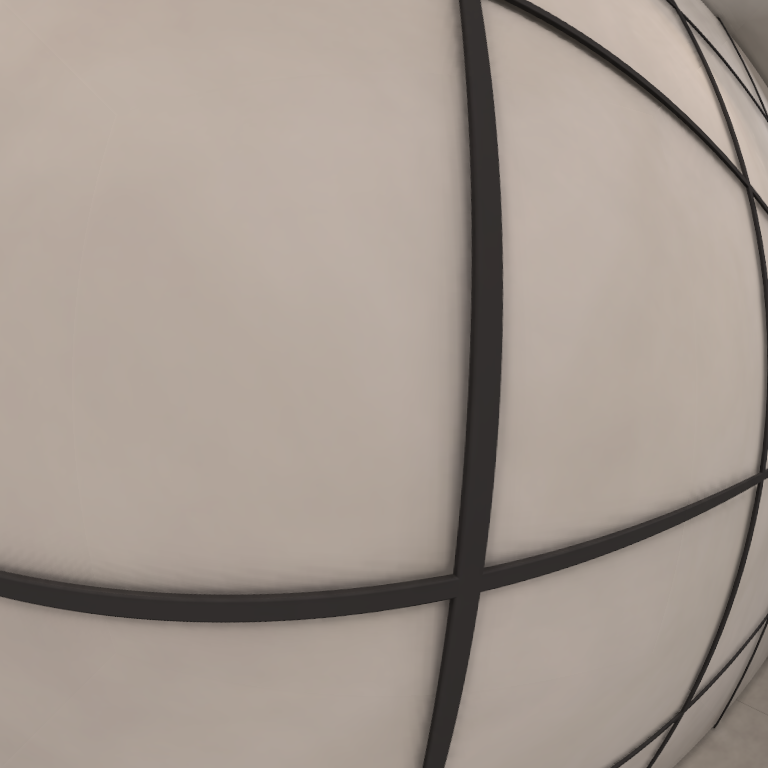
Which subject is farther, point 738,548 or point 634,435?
point 738,548

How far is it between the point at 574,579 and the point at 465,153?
331mm

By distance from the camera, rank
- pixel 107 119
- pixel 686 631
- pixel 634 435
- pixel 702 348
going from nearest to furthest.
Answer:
pixel 107 119
pixel 634 435
pixel 702 348
pixel 686 631

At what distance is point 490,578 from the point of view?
22.7 centimetres

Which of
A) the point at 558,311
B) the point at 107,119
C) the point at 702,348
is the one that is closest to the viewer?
the point at 107,119

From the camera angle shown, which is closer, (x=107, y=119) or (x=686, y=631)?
(x=107, y=119)

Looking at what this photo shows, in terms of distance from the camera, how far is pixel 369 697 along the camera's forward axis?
0.701 ft

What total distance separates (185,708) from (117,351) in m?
0.22

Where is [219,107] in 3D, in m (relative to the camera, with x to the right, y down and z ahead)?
(-0.094, -0.158, 0.175)

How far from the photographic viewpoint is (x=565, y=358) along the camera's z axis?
0.26 meters

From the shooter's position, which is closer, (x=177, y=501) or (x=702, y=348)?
(x=177, y=501)

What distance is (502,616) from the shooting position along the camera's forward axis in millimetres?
247

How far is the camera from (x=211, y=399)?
7.18 inches

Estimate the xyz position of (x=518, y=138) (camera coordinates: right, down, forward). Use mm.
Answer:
(100, -182, 244)

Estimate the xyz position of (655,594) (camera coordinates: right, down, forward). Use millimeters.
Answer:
(302, 234, 325)

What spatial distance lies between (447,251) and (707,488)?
425 mm

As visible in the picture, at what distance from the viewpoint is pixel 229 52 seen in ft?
0.57

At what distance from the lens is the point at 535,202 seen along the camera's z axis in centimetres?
24.8

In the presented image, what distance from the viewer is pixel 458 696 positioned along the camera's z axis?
0.22 meters

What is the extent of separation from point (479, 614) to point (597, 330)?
0.22 m

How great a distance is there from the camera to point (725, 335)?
0.36 m

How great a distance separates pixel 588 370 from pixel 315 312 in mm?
199

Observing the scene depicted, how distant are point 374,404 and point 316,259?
83 millimetres
